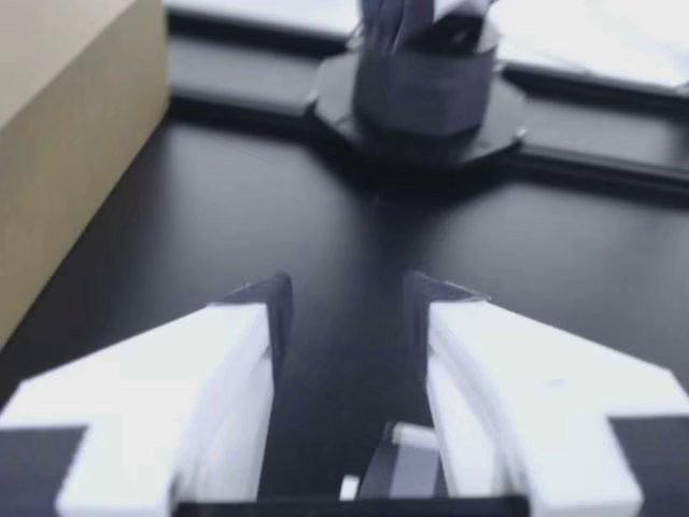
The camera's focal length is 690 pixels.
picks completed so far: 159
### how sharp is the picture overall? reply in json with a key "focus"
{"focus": "soft and blurry"}

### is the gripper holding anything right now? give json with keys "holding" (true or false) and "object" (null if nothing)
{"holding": false, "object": null}

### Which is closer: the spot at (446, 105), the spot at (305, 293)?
the spot at (305, 293)

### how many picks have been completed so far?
159 picks have been completed so far.

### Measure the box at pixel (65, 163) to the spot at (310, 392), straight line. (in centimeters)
approximately 21.7 centimeters

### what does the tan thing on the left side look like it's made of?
it looks like it's made of cardboard.

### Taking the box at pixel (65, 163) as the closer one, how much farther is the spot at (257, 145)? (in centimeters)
approximately 15.2 centimeters

